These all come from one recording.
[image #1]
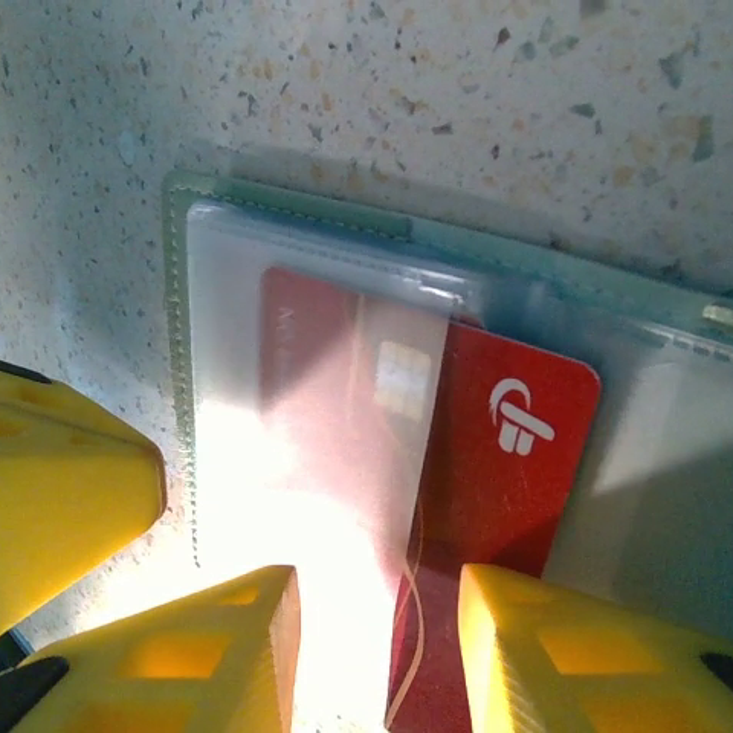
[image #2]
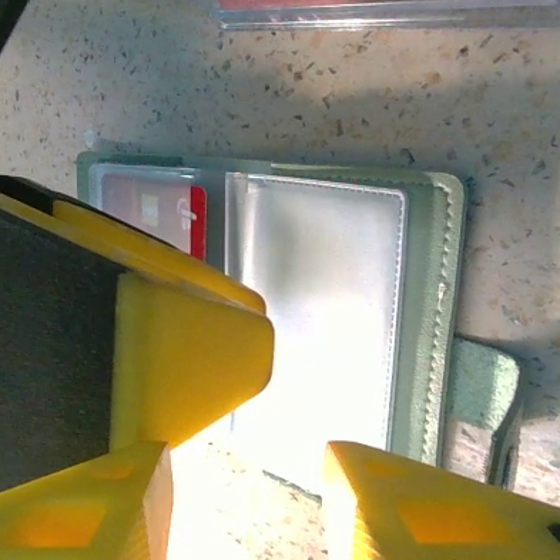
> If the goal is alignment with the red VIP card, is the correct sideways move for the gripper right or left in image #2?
Left.
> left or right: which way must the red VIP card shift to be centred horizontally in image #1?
Left.
